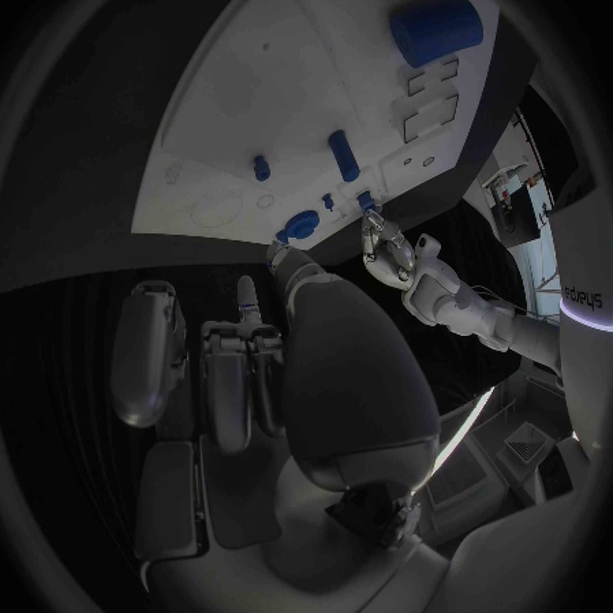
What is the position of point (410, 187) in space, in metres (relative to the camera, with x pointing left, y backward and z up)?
(-0.213, -0.312, 0.190)

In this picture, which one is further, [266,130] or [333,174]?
[333,174]

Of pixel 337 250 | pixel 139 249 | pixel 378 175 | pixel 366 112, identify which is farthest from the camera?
pixel 337 250

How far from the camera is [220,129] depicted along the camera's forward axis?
0.091 meters

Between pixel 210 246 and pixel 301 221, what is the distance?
0.147 m

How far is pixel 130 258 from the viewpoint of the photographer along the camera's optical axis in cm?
17.5

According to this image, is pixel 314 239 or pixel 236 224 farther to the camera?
pixel 314 239

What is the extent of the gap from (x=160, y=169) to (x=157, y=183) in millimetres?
14

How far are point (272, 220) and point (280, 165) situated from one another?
0.389ft

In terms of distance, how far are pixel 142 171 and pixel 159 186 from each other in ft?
0.065

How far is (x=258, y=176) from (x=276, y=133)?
0.031m

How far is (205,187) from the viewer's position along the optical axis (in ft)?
0.482

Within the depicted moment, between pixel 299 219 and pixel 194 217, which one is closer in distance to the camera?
pixel 194 217

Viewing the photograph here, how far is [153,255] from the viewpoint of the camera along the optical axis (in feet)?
0.659

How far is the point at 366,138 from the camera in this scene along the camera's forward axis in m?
0.164

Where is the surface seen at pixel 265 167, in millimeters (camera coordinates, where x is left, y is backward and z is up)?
(32, -129, 90)

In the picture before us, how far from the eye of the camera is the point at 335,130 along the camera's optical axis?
0.131 metres

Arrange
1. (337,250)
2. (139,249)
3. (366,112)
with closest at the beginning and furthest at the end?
(366,112), (139,249), (337,250)

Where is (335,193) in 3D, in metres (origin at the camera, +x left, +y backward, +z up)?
(-0.045, -0.257, 0.137)

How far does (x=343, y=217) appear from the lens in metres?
0.355

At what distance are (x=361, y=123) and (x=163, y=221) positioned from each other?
0.223m

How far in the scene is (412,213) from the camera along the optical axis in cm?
49.5

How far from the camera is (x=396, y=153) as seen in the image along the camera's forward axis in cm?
19.8
